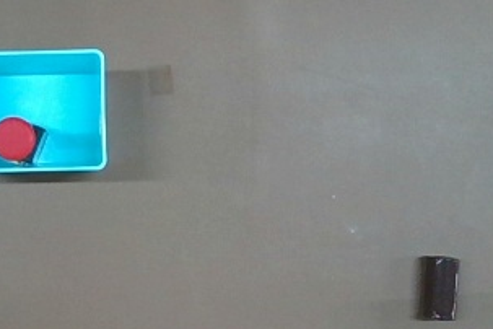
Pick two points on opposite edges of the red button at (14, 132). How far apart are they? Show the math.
Actual size ≈ 3.7 cm
Opposite edges: (14, 118), (14, 160)
Apparent size = 160 - 118 = 42 px
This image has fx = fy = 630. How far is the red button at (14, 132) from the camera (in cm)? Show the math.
Depth = focal length × actual size / apparent size = 630 × 3.7 / 42 = 55.5 cm
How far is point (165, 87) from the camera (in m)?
0.634
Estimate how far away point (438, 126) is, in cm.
63.8
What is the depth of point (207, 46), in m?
0.636
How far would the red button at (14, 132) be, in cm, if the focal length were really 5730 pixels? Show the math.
Depth = focal length × actual size / apparent size = 5730 × 3.7 / 42 = 504.8 cm
